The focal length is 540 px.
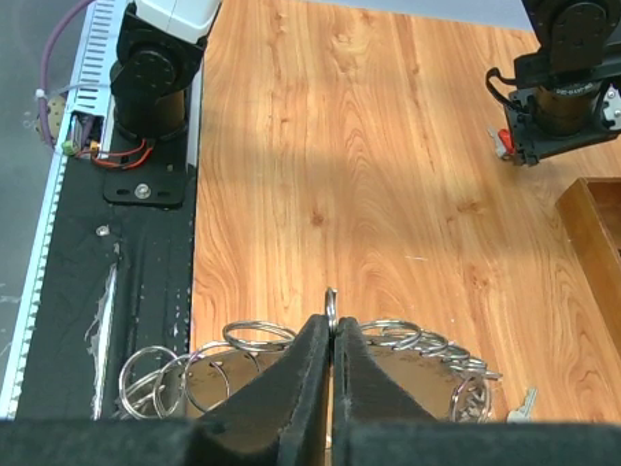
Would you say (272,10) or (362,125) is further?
(272,10)

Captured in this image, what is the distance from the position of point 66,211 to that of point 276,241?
186mm

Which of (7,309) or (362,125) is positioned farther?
(362,125)

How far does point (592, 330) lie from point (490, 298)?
112 millimetres

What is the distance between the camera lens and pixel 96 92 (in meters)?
0.572

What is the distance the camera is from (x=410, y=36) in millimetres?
713

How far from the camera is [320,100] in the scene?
620mm

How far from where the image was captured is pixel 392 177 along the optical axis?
57.4cm

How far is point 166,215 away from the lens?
1.657 ft

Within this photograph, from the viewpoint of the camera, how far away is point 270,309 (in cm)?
47.1

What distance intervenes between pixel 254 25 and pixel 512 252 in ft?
1.351

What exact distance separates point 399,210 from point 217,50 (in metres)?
0.287

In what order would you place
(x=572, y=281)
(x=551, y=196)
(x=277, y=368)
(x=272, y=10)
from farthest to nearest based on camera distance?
(x=272, y=10) > (x=551, y=196) > (x=572, y=281) > (x=277, y=368)

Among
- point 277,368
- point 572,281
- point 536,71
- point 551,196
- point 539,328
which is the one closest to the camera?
point 277,368

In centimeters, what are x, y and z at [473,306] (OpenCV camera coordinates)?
(15.8, 7.1, 50.2)

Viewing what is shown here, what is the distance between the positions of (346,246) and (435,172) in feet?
0.489

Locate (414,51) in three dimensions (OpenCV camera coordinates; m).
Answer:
(0.137, -0.236, 0.696)

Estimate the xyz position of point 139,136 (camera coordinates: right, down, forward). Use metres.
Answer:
(-0.163, -0.092, 0.530)

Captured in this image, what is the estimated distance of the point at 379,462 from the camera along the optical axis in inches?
1.22

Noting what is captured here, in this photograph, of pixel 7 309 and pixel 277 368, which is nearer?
pixel 277 368

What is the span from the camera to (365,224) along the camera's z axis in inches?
21.09

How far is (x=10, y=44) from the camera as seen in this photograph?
23.24 inches

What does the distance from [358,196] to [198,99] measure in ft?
0.663
